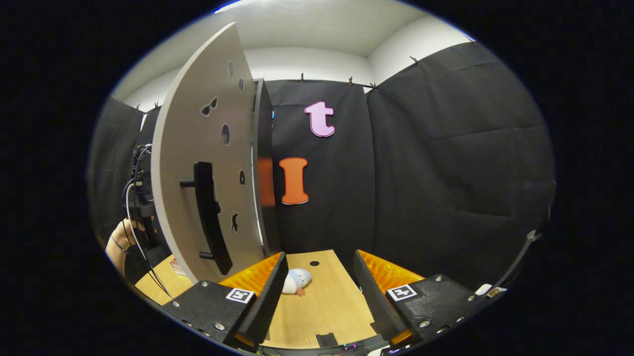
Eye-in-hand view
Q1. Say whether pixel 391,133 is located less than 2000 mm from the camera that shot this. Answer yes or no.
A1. Yes.

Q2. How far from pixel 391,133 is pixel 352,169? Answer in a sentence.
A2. Taking depth into account, pixel 352,169 and pixel 391,133 are 296 mm apart.

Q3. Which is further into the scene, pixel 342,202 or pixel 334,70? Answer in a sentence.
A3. Measured from the camera, the farther of pixel 342,202 and pixel 334,70 is pixel 334,70.

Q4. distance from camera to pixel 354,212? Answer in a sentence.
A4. In this image, the depth of pixel 354,212 is roughly 827 mm.

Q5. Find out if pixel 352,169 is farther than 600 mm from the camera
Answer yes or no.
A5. Yes.

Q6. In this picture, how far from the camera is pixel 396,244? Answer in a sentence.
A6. The image puts pixel 396,244 at a depth of 714 mm.

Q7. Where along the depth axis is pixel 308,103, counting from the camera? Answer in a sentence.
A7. By my estimate, pixel 308,103 is 748 mm from the camera.

